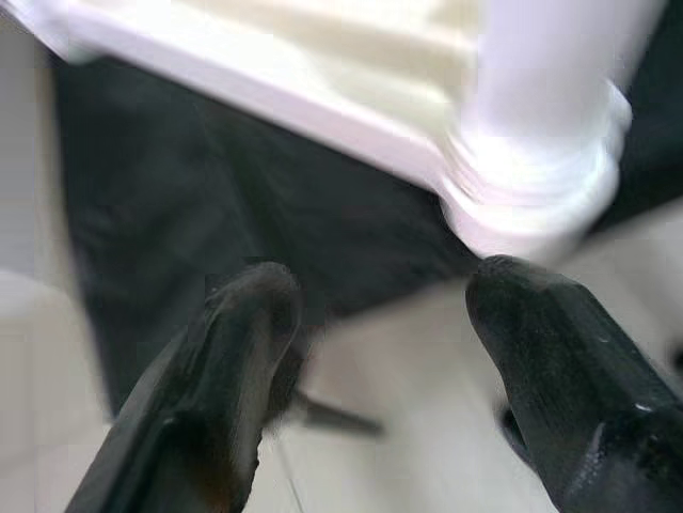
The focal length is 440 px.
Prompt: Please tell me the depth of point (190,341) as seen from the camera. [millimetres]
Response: 67 millimetres

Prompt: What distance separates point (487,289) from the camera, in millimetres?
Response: 90 millimetres

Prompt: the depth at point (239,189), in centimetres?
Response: 23.1 centimetres

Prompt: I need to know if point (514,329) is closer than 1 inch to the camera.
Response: no

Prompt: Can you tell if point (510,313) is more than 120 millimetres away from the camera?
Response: no

